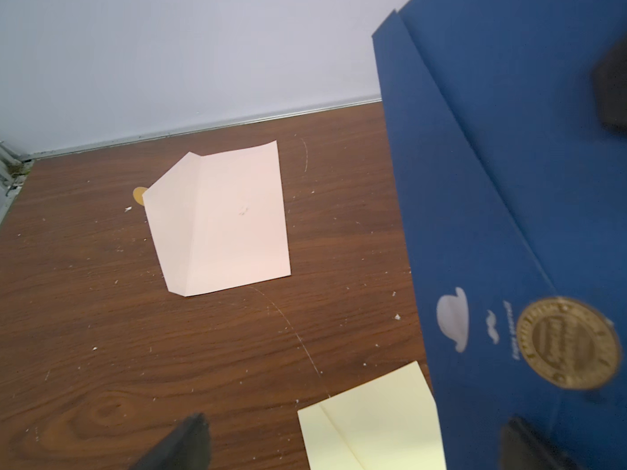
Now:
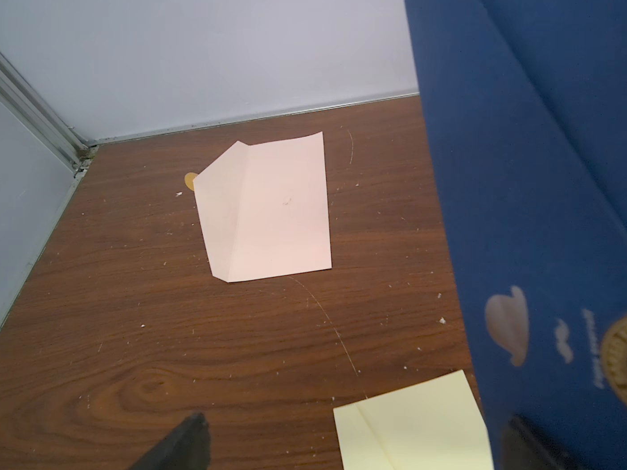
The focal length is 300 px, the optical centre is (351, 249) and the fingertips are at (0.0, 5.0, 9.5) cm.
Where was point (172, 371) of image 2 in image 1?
[129, 392]
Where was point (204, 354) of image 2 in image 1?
[163, 372]
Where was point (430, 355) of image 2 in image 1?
[387, 350]
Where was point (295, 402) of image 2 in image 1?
[260, 409]
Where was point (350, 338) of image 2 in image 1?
[311, 341]
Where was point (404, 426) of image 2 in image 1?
[366, 418]
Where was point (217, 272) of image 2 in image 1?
[173, 287]
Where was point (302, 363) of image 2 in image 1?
[265, 370]
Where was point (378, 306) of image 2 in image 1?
[337, 308]
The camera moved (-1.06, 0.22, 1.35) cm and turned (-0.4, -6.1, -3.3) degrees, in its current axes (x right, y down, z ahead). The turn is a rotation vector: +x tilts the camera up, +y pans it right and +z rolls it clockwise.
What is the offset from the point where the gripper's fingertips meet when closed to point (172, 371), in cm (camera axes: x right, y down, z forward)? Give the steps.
In image 1: (129, 392)
Lens distortion: small
With the camera's turn undone = (129, 392) rotated by (0.4, 6.1, 3.3) degrees = (169, 368)
Disparity in x = 169 − 172 = -3 px, too small to triangulate
Estimated depth ≈ 26.9 cm
Right of the camera ≈ -16.1 cm
Down from the camera ≈ 10.1 cm
From the fingertips = (right, down, depth) − fingertips = (-16.1, 10.1, 26.9) − (0.0, 5.0, 9.5) = (-16.1, 5.1, 17.4) cm
If I closed now, would that point be between the fingertips? no
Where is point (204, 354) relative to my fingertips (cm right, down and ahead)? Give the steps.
In image 1: (163, 372)
Lens distortion: small
With the camera's turn undone = (163, 372) rotated by (0.4, 6.1, 3.3) degrees = (199, 353)
Disparity in x = 199 − 204 = -5 px, too small to triangulate
Estimated depth ≈ 27.4 cm
Right of the camera ≈ -13.4 cm
Down from the camera ≈ 8.9 cm
From the fingertips = (right, down, depth) − fingertips = (-13.4, 8.9, 27.4) − (0.0, 5.0, 9.5) = (-13.4, 3.9, 17.9) cm
If I closed now, would that point be between the fingertips? no
